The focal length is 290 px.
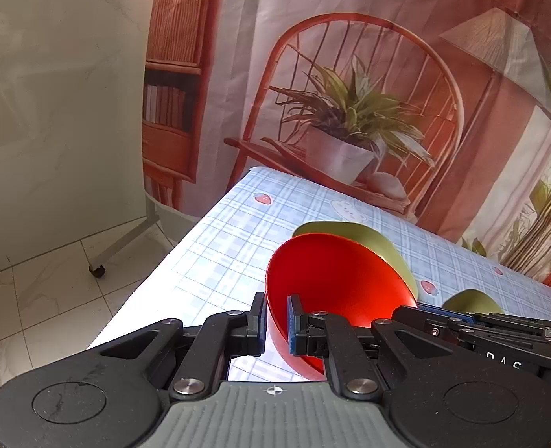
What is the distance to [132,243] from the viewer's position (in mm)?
922

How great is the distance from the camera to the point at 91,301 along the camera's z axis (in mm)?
708

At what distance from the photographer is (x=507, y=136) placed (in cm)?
40.1

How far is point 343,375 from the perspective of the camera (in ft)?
0.202

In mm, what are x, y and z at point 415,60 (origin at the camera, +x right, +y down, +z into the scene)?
(239, -279, 403)

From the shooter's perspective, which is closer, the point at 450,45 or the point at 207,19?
the point at 450,45

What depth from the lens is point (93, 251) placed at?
84.7 centimetres

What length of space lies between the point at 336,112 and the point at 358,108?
44mm

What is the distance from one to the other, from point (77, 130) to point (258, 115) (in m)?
0.550

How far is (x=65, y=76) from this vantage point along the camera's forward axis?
563 mm

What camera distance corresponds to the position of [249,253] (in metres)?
0.329

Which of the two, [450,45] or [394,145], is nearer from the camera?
[450,45]

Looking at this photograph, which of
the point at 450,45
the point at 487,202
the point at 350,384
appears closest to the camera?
the point at 350,384

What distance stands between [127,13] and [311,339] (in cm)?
88.1

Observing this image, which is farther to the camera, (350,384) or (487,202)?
(487,202)

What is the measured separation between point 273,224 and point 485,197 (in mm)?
443

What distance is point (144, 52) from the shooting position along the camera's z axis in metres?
0.682

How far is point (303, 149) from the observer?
581mm

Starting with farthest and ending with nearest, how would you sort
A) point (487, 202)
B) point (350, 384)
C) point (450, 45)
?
point (487, 202), point (450, 45), point (350, 384)

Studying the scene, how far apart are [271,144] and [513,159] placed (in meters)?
0.506

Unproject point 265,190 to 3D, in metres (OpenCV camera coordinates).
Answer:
(-0.015, -0.050, 0.438)

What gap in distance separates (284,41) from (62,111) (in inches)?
24.64

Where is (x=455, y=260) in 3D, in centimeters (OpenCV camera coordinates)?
(29.6, 5.8, 41.6)
